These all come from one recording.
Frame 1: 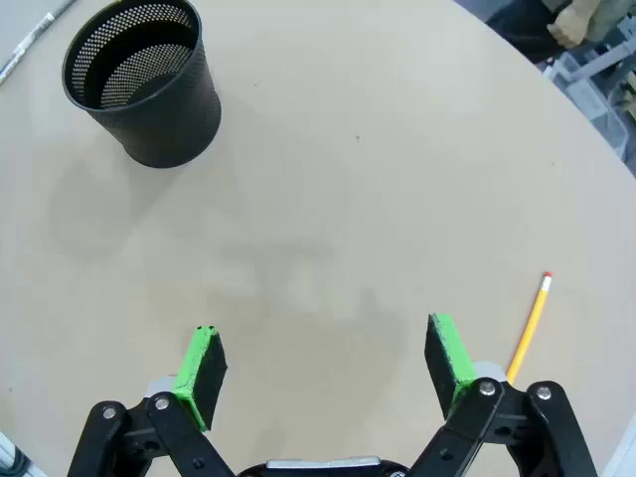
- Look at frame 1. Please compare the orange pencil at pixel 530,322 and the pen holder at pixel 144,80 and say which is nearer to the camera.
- The pen holder.
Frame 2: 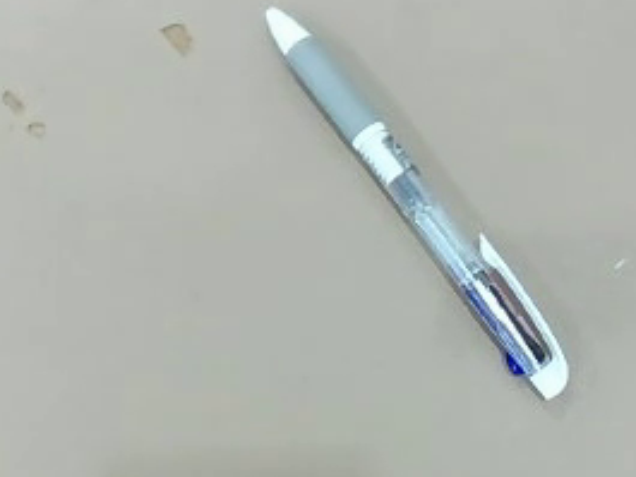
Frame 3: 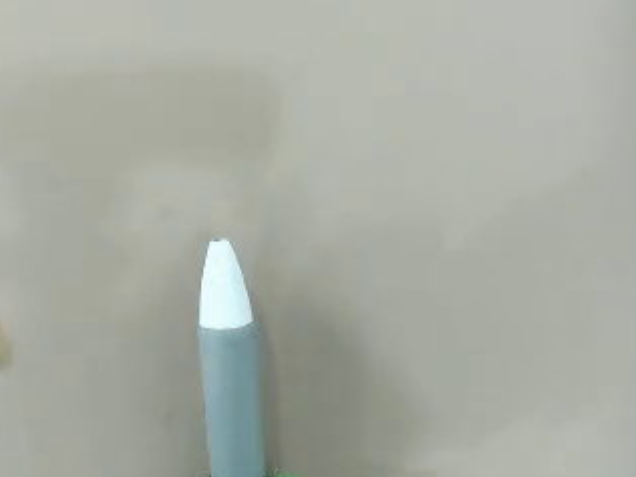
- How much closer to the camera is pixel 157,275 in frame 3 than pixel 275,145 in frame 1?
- 4.3in.
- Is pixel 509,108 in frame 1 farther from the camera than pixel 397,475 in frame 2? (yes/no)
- Yes.
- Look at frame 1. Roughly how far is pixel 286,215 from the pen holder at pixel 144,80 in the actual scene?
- 6.1in.
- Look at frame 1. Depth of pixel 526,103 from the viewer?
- 11.9in.
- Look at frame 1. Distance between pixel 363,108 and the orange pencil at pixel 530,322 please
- 9.2in.
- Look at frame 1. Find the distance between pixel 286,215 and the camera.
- 10.1in.
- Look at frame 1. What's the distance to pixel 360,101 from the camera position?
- 10.7in.
